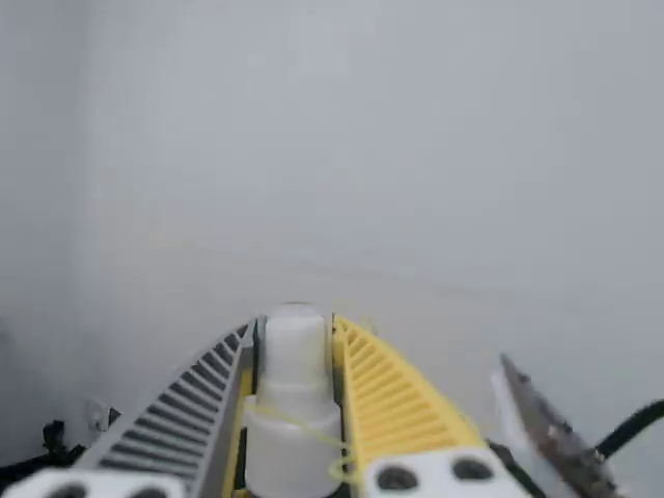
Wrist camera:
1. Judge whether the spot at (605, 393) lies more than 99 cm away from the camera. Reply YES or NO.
NO
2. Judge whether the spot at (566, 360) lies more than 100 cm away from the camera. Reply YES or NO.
NO
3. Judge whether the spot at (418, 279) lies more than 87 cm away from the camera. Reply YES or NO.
NO
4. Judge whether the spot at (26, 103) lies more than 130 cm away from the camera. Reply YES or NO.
NO
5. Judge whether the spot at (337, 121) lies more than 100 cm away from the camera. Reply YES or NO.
NO
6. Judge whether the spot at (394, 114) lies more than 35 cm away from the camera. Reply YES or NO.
YES
